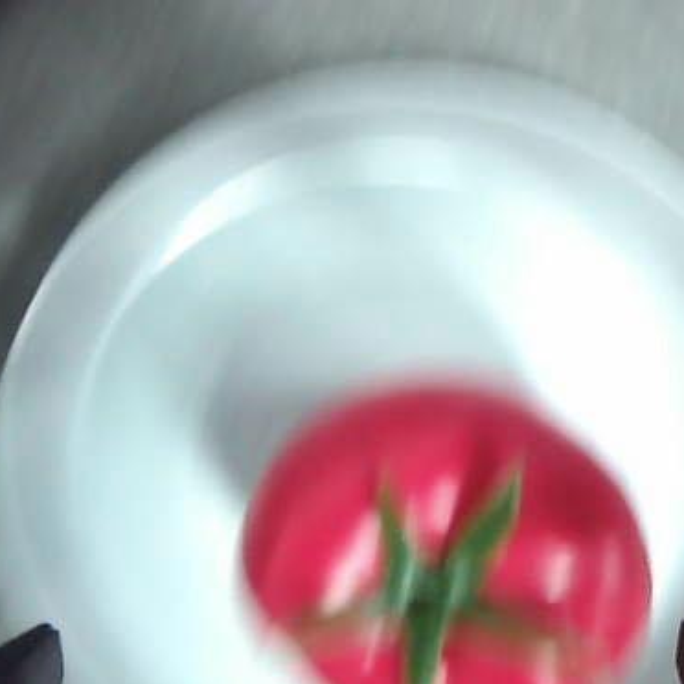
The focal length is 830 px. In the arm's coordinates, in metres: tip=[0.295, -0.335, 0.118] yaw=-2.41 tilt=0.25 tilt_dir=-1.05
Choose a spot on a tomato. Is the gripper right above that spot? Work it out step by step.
Tomato: at (447, 559)
Going straight down, the gripper lands at: (371, 588)
Gap right in the image: about 0.014 m
Gap up in the image: about 0.005 m
Image right, in the arm's axes = (cos(yaw), sin(yaw)) = (cos(-2.41), sin(-2.41)) = (-0.744, -0.668)
Image up, in the arm's axes = (-sin(yaw), cos(yaw)) = (0.668, -0.744)
Move = gap right * image right + gap up * image up = 0.014 * (-0.744, -0.668) + 0.005 * (0.668, -0.744) = (-0.007, -0.013) m
Target = tip + move = (0.295, -0.335) + (-0.007, -0.013) = (0.288, -0.348) m
Distance to move = sqrt((-0.007)^2 + (-0.013)^2) = 0.015 m
Lined up (within 0.02 m)? 0.015 < 0.02, so yes
